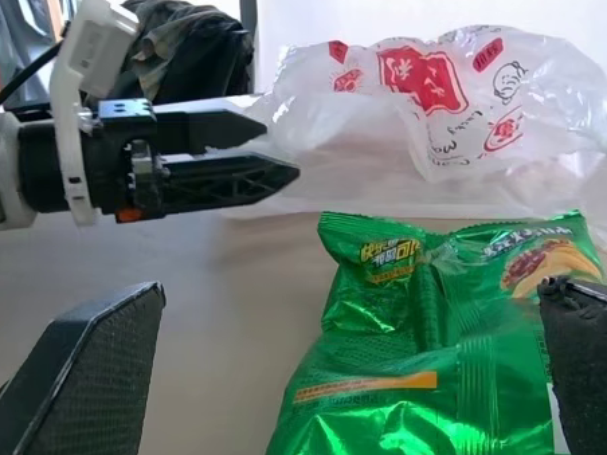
The depth of the spot at pixel (474,298) is twenty-three centimetres.
The spot at pixel (363,238) sits twenty-six centimetres from the camera.
The distance from the camera to the spot at pixel (195,263) is thirty-one centimetres.
The spot at pixel (367,195) is at a depth of thirty-seven centimetres.
From the look of it, the spot at pixel (75,156) is twenty-six centimetres from the camera.
The camera sees the spot at pixel (337,219) at a depth of twenty-eight centimetres.
